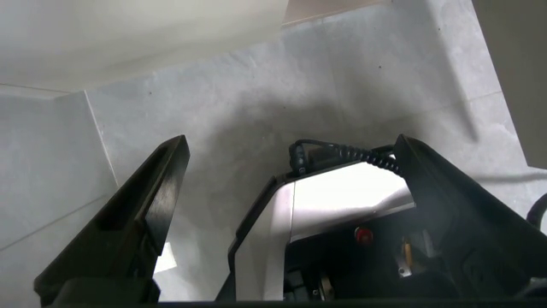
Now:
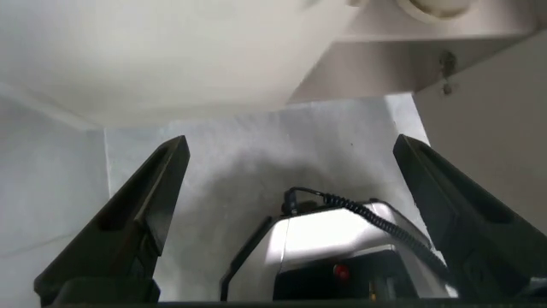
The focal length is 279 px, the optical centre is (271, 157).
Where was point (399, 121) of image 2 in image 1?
[447, 24]
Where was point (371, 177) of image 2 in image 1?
[407, 106]
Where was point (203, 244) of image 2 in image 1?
[216, 201]
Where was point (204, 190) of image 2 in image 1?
[207, 145]
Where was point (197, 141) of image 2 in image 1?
[189, 90]
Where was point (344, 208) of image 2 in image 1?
[364, 162]
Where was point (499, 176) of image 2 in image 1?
out of view
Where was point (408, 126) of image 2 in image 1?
[459, 30]
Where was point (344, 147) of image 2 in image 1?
[371, 72]
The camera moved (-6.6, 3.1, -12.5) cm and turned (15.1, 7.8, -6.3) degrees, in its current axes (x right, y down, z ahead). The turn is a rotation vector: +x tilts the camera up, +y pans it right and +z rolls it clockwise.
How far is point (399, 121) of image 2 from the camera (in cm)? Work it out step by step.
In image 1: (447, 24)
Lens distortion: small
With the camera's turn undone = (447, 24) rotated by (-15.1, -7.8, 6.3) degrees = (395, 127)
Shift in y = 127 - 121 = 6 px, too small to triangulate
Depth by eye ≈ 87.1 cm
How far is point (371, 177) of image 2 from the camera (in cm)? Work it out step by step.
In image 1: (407, 106)
Lens distortion: small
With the camera's turn undone = (407, 106) rotated by (-15.1, -7.8, 6.3) degrees = (362, 193)
Shift in y = 193 - 177 = 16 px
Pixels from centre = 193 - 157 = 36 px
Depth = (focal length * move down - pixels from centre * move ahead) / shift = (279 * 3.1 - 36 * (-12.5)) / 16 = (864.9 - (-450)) / 16 = 1314.9 / 16 = 82.2 cm
